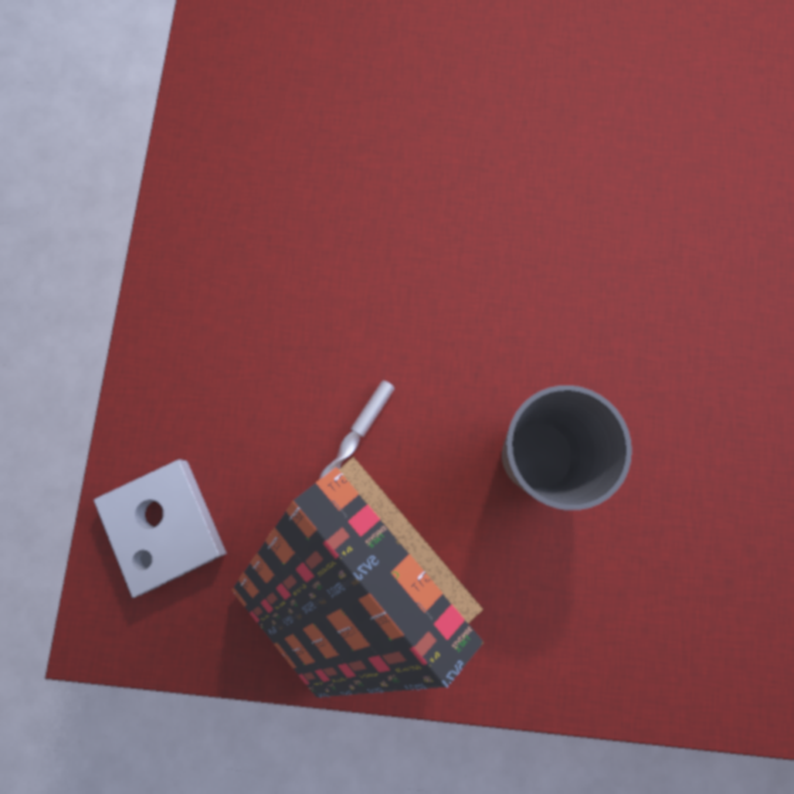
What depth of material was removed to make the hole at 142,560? 0.6 in
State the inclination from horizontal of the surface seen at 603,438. 81 degrees
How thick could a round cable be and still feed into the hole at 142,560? 0.6 in
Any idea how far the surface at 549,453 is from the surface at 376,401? 5.2 in
